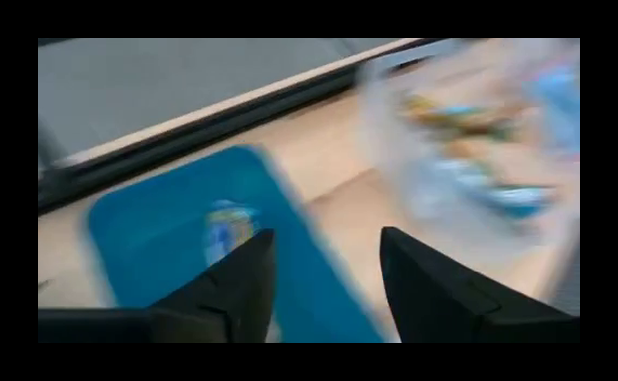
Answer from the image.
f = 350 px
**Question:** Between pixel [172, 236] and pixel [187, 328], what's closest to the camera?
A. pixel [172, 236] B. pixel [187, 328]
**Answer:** B

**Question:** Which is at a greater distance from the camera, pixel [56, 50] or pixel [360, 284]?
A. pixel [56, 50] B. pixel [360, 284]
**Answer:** A

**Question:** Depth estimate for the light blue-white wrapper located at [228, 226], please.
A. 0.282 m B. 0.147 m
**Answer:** A

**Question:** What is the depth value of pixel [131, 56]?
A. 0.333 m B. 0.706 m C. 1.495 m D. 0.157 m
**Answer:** C

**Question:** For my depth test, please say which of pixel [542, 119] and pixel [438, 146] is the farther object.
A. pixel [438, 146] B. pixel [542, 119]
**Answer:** B

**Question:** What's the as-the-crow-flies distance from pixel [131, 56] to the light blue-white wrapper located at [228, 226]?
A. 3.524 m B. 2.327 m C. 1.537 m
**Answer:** C

